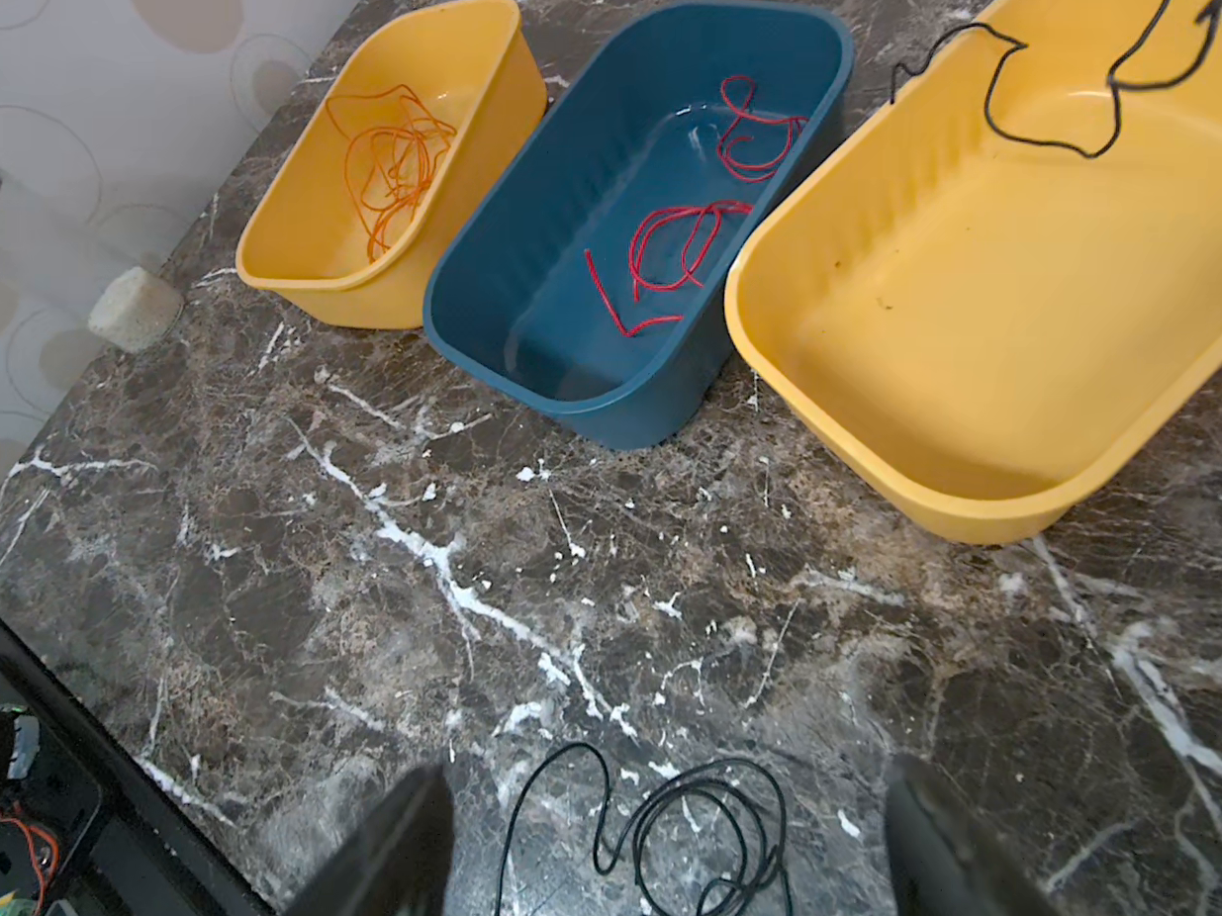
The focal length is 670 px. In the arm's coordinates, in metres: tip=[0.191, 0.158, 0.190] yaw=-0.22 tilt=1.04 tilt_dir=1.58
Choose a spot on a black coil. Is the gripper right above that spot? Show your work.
Black coil: pixel (705, 858)
Going straight down, the gripper lands at: (842, 818)
Error right in the image: about -0.053 m
Error up in the image: about -0.012 m
Image right, in the arm's axes = (cos(yaw), sin(yaw)) = (cos(-0.22), sin(-0.22)) = (0.976, -0.218)
Image up, in the arm's axes = (-sin(yaw), cos(yaw)) = (0.218, 0.976)
Move = error right * image right + error up * image up = -0.053 * (0.976, -0.218) + (-0.012) * (0.218, 0.976) = (-0.054, 0.000) m
Goal = tip + move = (0.191, 0.158) + (-0.054, 0.000) = (0.137, 0.158) m
Distance to move = sqrt((-0.054)^2 + 0.000^2) = 0.054 m
Lined up (within 0.02 m)? 0.054 >= 0.02, so no
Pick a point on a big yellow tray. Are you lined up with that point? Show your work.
Big yellow tray: pixel (992, 509)
Going straight down, the gripper lands at: (842, 818)
Error right in the image: about 0.066 m
Error up in the image: about 0.077 m
Image right, in the arm's axes = (cos(yaw), sin(yaw)) = (cos(-0.22), sin(-0.22)) = (0.976, -0.218)
Image up, in the arm's axes = (-sin(yaw), cos(yaw)) = (0.218, 0.976)
Move = error right * image right + error up * image up = 0.066 * (0.976, -0.218) + 0.077 * (0.218, 0.976) = (0.081, 0.061) m
Goal = tip + move = (0.191, 0.158) + (0.081, 0.061) = (0.272, 0.219) m
Distance to move = sqrt(0.081^2 + 0.061^2) = 0.101 m
Lined up (within 0.02 m)? 0.101 >= 0.02, so no
